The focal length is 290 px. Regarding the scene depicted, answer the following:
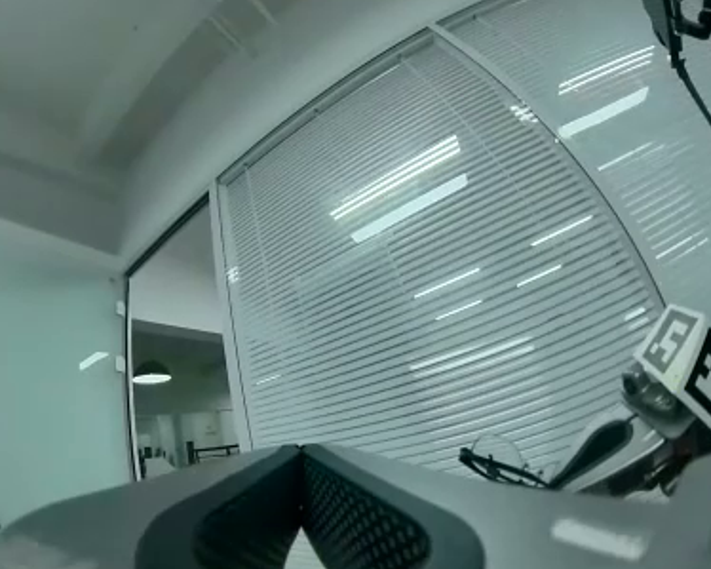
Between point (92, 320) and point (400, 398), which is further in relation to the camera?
point (92, 320)

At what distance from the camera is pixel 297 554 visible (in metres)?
0.609

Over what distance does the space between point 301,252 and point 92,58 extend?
1.937 metres

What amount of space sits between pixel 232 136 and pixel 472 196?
1.017m

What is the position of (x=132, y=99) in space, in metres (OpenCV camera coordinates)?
(-1.346, -1.221, 1.287)

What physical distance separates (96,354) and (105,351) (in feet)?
0.195

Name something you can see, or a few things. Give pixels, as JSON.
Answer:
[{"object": "glasses", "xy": [502, 470]}]

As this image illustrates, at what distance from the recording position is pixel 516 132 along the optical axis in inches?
27.44

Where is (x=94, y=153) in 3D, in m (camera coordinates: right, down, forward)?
(-1.816, -0.996, 1.419)

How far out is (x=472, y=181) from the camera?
72.1 cm

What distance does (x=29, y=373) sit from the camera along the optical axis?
2.390 ft

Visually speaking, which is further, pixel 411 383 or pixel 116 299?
pixel 116 299

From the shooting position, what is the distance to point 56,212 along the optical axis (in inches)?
44.37

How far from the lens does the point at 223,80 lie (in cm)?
132.2

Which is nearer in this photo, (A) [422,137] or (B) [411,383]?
(B) [411,383]

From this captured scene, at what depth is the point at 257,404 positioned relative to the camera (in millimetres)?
790

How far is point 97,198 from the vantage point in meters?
1.453

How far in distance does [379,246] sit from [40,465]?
1.620m
